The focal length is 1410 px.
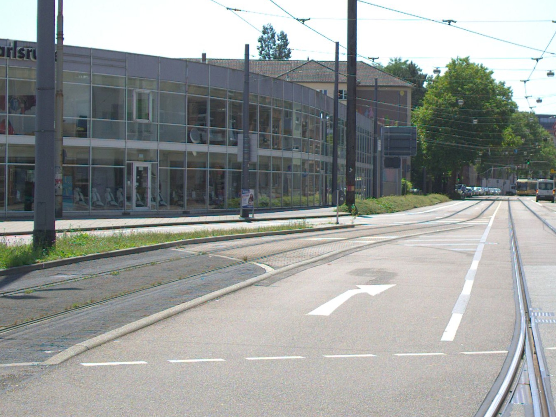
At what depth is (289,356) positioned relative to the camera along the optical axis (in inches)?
492

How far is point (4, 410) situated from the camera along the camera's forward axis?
9.33 m

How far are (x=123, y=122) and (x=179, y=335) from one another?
4858 centimetres

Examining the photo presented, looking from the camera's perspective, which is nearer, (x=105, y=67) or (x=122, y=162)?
(x=105, y=67)

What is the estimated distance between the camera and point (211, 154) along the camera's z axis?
67.4m

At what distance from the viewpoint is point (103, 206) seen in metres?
61.0

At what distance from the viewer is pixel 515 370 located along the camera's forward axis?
39.9 feet

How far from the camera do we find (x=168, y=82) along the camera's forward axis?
64372mm

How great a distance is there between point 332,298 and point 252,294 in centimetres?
108

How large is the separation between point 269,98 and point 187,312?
5816 cm

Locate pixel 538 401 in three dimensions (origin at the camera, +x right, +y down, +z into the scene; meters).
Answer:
(1.91, 1.41, 10.34)

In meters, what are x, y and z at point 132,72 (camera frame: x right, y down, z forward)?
(-6.40, -5.93, 62.17)

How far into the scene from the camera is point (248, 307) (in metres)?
17.2

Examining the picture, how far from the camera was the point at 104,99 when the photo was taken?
60962mm

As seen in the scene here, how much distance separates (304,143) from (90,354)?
6790 cm

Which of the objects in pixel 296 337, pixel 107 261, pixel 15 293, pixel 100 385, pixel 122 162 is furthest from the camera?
pixel 122 162

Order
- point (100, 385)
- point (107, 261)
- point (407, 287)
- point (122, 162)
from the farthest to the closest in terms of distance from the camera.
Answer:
point (122, 162) > point (107, 261) > point (407, 287) > point (100, 385)

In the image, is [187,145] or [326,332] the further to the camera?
[187,145]

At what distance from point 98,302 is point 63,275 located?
514 centimetres

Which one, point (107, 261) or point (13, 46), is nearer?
point (107, 261)

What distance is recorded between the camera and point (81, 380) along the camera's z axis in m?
10.7

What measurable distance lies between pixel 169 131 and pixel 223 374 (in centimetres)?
5363

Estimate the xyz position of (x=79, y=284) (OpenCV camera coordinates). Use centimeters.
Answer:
(-290, 110, 2074)
